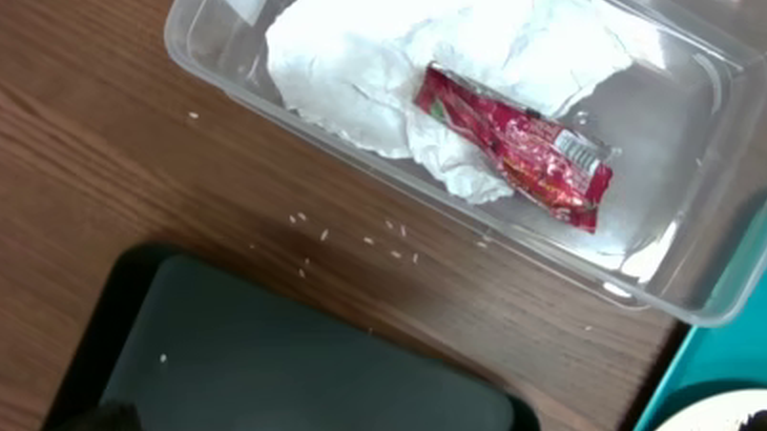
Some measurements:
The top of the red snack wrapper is 1.5 inches above the tabletop.
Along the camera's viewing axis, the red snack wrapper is 15.1 inches out.
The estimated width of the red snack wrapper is 1.6 inches.
